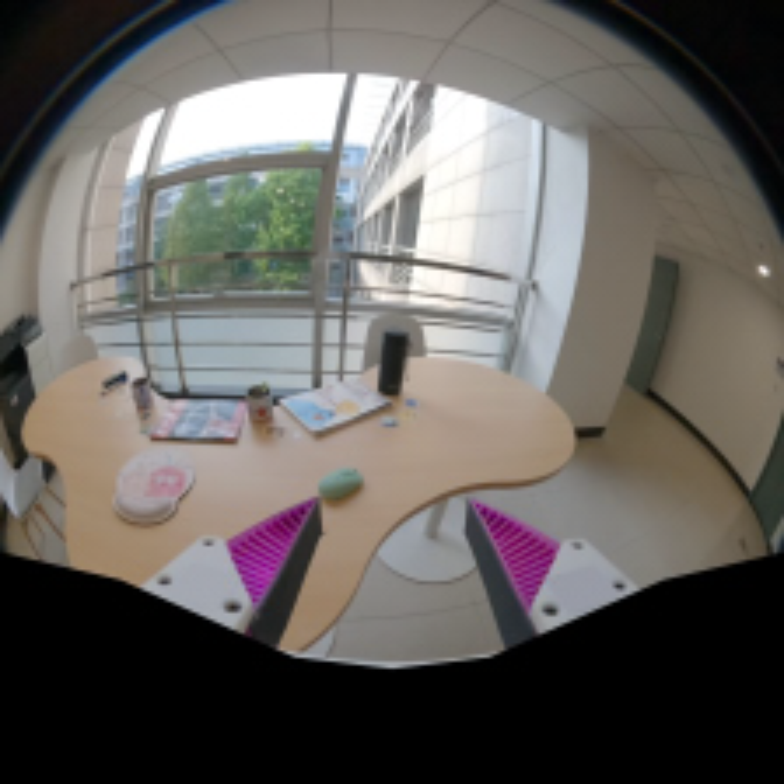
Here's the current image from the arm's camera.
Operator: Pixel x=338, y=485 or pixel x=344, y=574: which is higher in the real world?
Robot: pixel x=338, y=485
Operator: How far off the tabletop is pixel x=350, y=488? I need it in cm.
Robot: 1.6
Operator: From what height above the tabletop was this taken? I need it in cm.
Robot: 47.9
